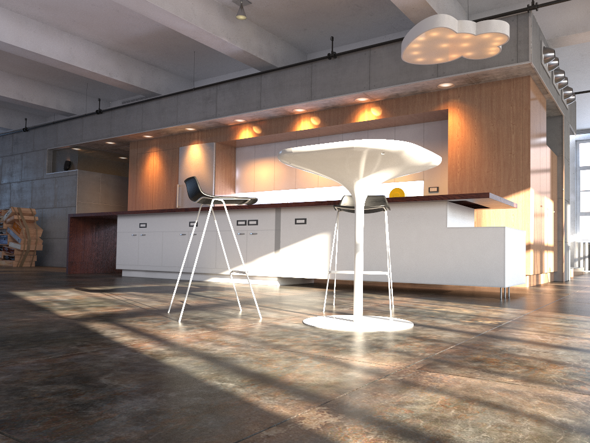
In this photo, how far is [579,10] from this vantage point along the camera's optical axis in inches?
267

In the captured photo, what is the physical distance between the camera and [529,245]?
21.2 ft

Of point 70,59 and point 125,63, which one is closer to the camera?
point 70,59

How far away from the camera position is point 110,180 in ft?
38.9

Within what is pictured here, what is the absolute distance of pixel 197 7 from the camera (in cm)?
699

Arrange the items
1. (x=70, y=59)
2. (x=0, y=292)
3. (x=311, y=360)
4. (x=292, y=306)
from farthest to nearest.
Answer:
(x=70, y=59) → (x=0, y=292) → (x=292, y=306) → (x=311, y=360)

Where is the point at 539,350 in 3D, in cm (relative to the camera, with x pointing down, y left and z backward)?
(49, -93, -213)

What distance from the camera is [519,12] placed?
20.3 feet

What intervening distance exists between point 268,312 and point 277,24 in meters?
6.02

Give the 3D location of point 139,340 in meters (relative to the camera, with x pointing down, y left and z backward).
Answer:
(0.47, 0.77, -2.21)

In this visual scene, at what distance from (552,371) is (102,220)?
8.28 m

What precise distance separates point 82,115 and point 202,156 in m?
3.34

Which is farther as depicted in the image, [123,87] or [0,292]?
[123,87]

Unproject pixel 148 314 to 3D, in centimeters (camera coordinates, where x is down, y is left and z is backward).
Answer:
(50, 103, -312)

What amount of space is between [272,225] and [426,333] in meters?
3.75

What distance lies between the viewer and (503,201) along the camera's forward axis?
5.01 m

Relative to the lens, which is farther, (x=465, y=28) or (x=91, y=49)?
(x=91, y=49)

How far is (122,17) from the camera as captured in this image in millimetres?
7837

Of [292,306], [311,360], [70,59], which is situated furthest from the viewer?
[70,59]

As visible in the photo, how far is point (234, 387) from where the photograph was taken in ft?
4.82

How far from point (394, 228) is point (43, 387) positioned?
4110mm

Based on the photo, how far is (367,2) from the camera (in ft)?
23.9

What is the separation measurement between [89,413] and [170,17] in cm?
656
